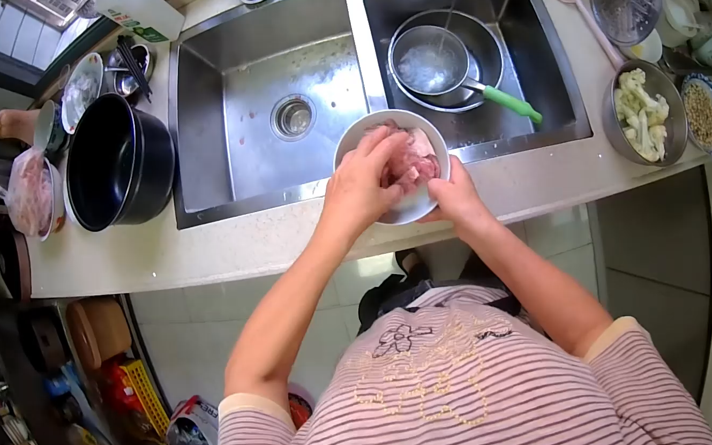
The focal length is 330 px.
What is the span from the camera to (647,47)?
14.17 inches

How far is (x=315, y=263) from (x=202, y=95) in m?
0.584

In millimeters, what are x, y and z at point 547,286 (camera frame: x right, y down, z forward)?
(204, 74, 310)

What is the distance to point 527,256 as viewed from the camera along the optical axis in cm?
32.7

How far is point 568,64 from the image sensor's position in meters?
0.425

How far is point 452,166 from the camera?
1.322 feet

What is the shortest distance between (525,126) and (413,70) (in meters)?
0.262

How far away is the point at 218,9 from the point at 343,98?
1.119 ft

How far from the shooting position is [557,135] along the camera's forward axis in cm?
44.0

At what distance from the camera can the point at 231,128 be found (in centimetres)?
71.5

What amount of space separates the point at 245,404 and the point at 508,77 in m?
0.728

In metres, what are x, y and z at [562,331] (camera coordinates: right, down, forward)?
(0.220, 0.127, 0.296)

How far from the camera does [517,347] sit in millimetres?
207

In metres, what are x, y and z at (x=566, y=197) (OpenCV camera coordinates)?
(0.327, -0.032, 0.438)

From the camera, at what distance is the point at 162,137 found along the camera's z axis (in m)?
0.531

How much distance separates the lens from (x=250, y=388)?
0.295 meters
